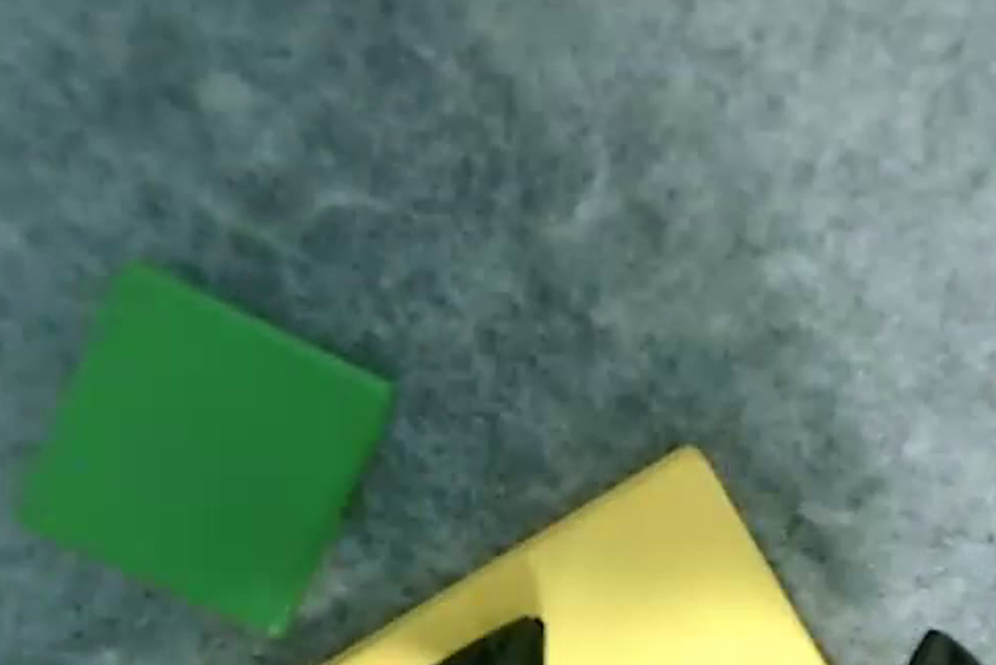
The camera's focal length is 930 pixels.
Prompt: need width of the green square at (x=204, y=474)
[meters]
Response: Probably around 0.035 meters.

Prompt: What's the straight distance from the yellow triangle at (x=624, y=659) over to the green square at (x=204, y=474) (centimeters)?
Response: Just about 5.8 centimeters.

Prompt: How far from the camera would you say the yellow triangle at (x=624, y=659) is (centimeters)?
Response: Roughly 12.3 centimeters.

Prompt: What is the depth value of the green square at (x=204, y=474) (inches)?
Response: It's 4.5 inches away.

